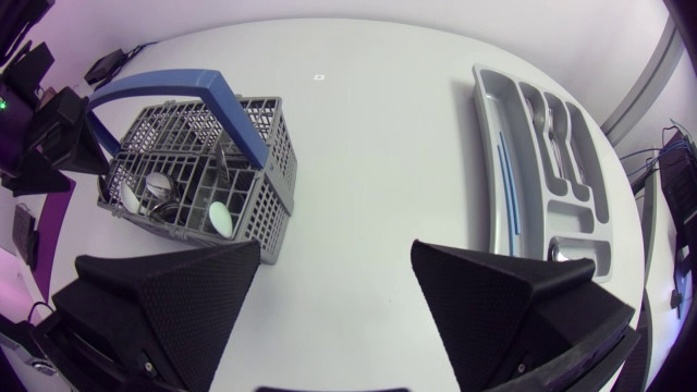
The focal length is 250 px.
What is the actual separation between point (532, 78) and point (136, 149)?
2.530ft

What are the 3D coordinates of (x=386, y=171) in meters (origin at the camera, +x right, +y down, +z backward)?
(0.063, -0.016, -0.325)

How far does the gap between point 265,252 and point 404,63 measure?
0.42 meters

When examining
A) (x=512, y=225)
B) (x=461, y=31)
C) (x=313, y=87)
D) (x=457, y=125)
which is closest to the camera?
(x=512, y=225)

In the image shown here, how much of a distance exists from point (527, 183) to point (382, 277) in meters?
0.25

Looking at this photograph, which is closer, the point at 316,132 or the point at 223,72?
the point at 316,132

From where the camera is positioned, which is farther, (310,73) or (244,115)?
(310,73)

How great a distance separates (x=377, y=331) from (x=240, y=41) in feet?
2.15

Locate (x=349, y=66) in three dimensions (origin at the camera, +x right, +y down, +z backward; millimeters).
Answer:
(20, -220, -432)

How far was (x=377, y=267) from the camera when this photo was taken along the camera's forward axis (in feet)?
0.88

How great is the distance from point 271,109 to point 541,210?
1.168 feet

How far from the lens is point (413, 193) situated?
0.31 m

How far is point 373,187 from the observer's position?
1.032ft

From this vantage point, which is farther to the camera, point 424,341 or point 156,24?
point 156,24

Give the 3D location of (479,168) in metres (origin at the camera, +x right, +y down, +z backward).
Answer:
(0.207, -0.022, -0.321)

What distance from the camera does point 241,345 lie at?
0.748ft

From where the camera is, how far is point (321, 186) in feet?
1.05

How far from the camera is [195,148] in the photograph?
0.695ft

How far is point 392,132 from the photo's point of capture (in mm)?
354

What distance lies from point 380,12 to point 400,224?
1.759 feet

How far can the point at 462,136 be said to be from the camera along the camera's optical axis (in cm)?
34.8

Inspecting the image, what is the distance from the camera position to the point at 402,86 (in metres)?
0.40

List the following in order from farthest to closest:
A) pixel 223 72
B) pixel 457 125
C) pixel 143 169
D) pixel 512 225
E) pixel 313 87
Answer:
pixel 223 72, pixel 313 87, pixel 457 125, pixel 512 225, pixel 143 169
